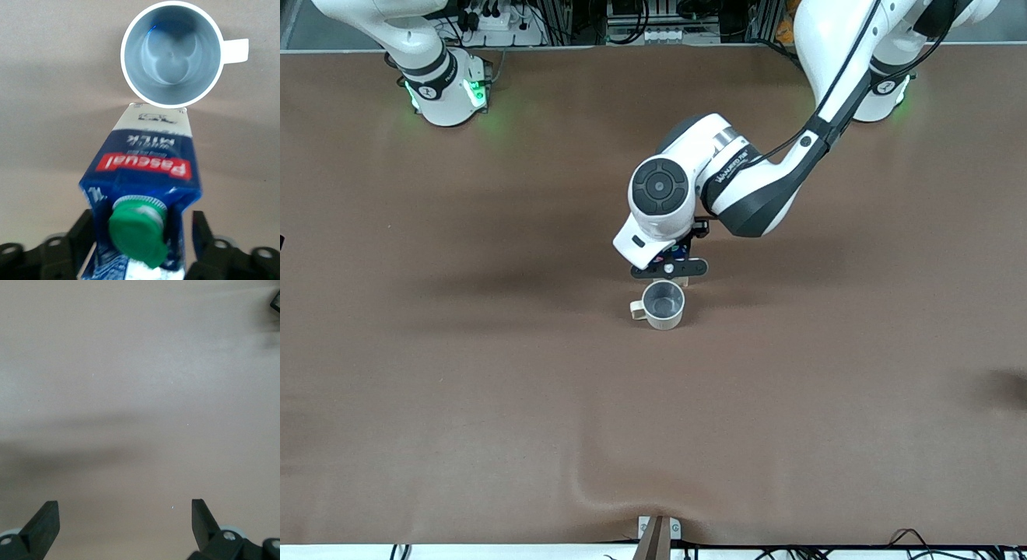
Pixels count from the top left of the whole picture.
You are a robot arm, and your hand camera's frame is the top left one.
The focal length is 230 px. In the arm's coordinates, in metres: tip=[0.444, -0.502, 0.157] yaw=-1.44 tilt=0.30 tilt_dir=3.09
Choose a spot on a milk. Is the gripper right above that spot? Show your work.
Milk: pixel (145, 174)
Where the gripper would land: (143, 227)
Gap right in the image ~ 0.005 m
Gap up in the image ~ 0.053 m
Image right, in the arm's axes = (cos(yaw), sin(yaw)) = (cos(-1.44), sin(-1.44)) = (0.130, -0.991)
Image up, in the arm's axes = (-sin(yaw), cos(yaw)) = (0.991, 0.130)
Move = gap right * image right + gap up * image up = 0.005 * (0.130, -0.991) + 0.053 * (0.991, 0.130) = (0.053, 0.002) m
Target = tip + move = (0.444, -0.502) + (0.053, 0.002) = (0.497, -0.500) m
Length of the move = sqrt(0.053**2 + 0.002**2) = 0.053 m
Lined up (within 0.02 m)? 0.053 >= 0.02, so no
